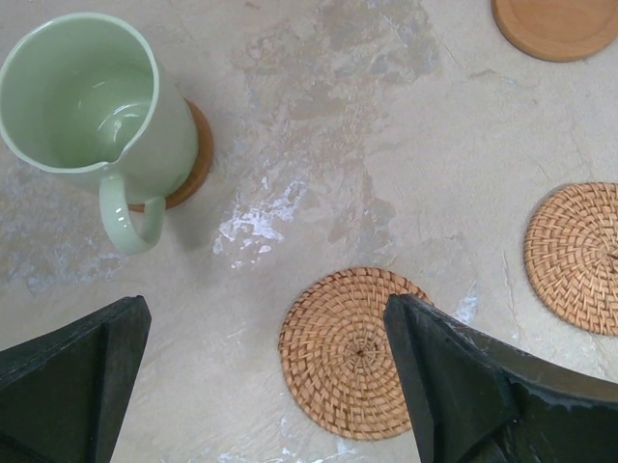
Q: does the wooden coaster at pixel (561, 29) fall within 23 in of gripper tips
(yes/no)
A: yes
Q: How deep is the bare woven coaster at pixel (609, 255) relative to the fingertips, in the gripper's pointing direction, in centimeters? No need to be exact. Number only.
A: 8
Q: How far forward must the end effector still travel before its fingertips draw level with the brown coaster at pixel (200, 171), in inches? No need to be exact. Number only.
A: 6
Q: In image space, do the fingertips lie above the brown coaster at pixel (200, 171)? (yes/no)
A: no
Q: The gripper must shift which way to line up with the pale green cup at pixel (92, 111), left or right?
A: left
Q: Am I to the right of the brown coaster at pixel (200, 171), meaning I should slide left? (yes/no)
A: yes
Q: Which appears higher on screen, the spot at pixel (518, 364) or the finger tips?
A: the finger tips
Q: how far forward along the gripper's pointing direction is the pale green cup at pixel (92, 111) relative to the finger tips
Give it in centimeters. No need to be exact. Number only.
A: 16
